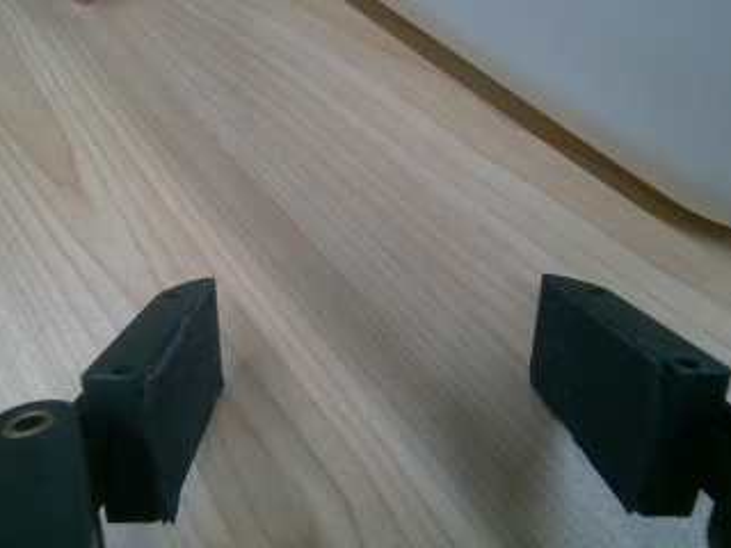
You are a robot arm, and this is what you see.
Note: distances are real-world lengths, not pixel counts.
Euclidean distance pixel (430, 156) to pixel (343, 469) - 8.5 cm.
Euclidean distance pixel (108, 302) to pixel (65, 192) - 3.8 cm.
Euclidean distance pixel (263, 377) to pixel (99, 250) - 5.4 cm.
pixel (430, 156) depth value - 13.8 cm.
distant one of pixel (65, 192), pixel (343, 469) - Pixel (65, 192).
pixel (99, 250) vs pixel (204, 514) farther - Pixel (99, 250).
